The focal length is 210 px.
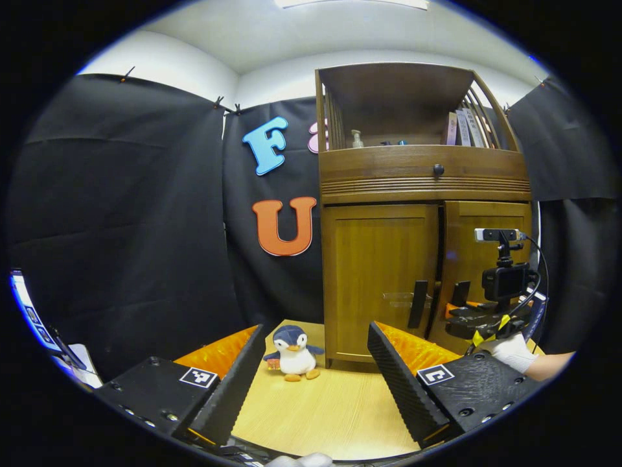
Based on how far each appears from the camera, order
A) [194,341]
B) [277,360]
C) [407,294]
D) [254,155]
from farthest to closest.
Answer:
1. [254,155]
2. [194,341]
3. [277,360]
4. [407,294]

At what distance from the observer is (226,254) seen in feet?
2.997

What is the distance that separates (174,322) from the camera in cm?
63.5

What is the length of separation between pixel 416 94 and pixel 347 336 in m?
0.952

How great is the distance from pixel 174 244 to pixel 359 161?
0.740m

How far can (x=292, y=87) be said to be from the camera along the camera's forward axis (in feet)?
2.948

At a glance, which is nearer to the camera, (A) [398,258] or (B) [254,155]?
(A) [398,258]

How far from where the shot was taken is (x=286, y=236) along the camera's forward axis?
931 mm

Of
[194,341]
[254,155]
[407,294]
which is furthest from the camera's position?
[254,155]

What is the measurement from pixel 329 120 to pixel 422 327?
70.0 cm

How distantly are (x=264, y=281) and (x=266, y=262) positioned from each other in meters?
0.112

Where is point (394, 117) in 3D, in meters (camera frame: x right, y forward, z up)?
(0.333, 0.674, 0.542)

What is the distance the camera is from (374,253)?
446 mm

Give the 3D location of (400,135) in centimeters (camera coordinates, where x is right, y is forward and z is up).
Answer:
(34.8, 68.3, 44.1)

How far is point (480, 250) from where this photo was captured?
359mm

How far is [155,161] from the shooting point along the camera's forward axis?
24.12 inches

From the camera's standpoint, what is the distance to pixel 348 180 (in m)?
0.447

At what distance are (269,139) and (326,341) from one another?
39.28 inches

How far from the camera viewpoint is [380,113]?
2.256 ft

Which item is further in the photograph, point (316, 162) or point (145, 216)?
point (316, 162)

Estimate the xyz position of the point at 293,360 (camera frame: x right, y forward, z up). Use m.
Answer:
(-0.057, 0.507, -0.428)

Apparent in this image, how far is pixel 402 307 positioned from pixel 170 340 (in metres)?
0.866

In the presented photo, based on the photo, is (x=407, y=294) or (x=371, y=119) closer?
(x=407, y=294)
